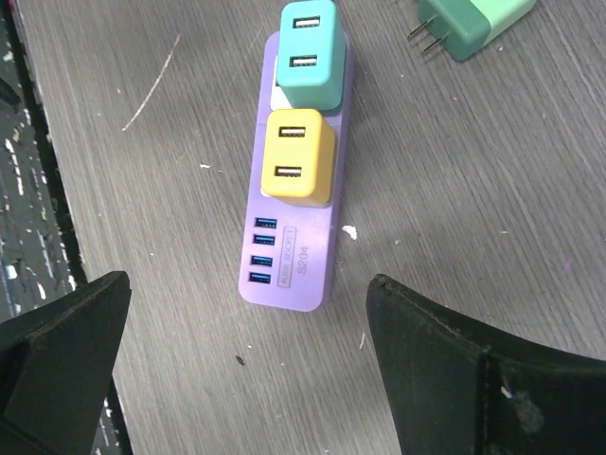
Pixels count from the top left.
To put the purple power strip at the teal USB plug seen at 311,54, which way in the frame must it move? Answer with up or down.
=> Up
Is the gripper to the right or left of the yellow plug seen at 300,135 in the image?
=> Left
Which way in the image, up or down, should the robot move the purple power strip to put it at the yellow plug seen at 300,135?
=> Up
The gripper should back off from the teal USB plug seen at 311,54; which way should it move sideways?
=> Left
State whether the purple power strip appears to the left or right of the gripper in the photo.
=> Right
